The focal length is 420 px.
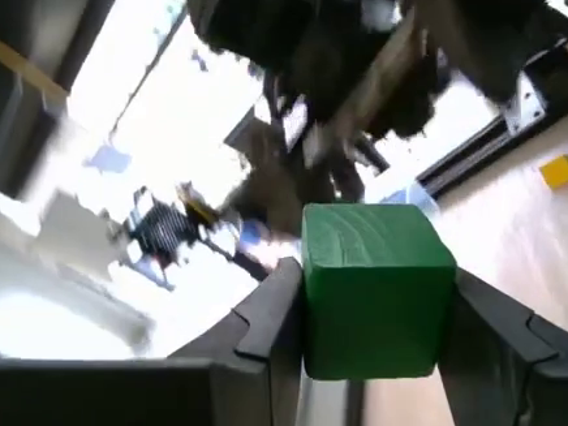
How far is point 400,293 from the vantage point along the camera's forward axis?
0.272 ft

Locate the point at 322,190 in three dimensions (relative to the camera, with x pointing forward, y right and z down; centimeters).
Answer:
(20.5, 1.9, -1.1)

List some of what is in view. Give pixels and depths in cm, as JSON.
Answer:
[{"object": "green block", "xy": [374, 288], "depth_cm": 8.3}]

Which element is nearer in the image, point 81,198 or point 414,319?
point 414,319

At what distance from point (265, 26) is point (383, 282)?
0.14 m

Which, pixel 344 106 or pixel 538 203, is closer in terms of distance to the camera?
pixel 344 106

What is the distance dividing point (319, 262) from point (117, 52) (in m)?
3.70

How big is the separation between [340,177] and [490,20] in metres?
0.10

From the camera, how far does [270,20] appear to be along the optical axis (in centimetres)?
17.9

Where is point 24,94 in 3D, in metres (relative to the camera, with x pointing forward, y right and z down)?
(3.546, -2.092, -0.960)

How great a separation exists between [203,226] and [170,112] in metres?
1.32

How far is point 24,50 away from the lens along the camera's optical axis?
3402 millimetres

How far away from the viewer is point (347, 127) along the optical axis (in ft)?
0.63

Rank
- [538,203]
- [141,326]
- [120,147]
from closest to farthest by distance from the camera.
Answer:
[538,203]
[120,147]
[141,326]

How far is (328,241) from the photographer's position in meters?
0.09

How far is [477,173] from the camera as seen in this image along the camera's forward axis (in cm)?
58.9

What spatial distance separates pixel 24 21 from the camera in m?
3.29

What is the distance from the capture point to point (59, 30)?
10.838ft
